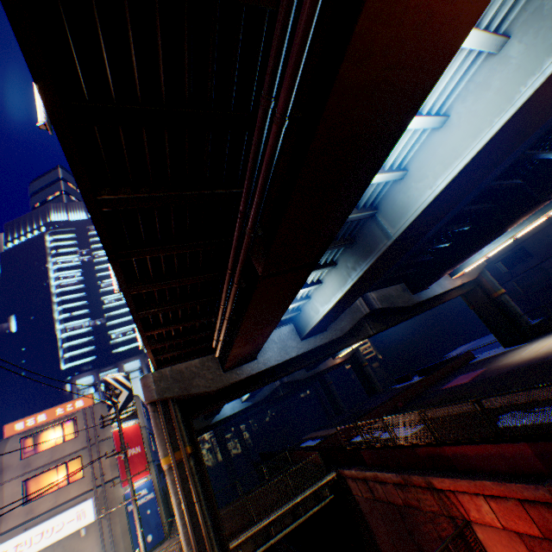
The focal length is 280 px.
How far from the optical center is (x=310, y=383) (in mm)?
60156

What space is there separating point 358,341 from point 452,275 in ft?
38.4

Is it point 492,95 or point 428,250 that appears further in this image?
point 428,250

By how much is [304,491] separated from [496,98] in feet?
65.1

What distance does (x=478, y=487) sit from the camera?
28.3 ft

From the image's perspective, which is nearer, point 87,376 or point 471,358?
point 471,358

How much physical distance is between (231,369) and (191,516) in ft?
22.2

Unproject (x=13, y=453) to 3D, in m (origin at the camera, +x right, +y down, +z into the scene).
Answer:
(-19.79, 13.36, 20.80)

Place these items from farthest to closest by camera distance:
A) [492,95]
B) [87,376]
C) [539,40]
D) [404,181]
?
[87,376], [404,181], [492,95], [539,40]

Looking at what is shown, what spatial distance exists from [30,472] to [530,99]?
110 ft

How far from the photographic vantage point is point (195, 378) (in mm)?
15523

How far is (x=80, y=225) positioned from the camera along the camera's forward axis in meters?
63.8

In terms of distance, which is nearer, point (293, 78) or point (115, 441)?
point (293, 78)

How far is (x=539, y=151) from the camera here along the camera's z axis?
13336mm

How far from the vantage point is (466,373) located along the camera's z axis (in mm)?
24781

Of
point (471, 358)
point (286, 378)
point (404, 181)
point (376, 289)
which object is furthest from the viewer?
point (286, 378)

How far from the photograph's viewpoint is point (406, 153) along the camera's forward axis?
8.67 meters

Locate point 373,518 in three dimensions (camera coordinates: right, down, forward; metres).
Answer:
(5.29, 13.12, 14.91)

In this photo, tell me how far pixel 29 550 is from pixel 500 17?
112 ft

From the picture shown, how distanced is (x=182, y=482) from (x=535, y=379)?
749 inches

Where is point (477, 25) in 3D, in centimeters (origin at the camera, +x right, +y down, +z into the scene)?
(426, -531, 584)

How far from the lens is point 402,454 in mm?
11891

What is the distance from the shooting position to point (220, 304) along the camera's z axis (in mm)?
11016
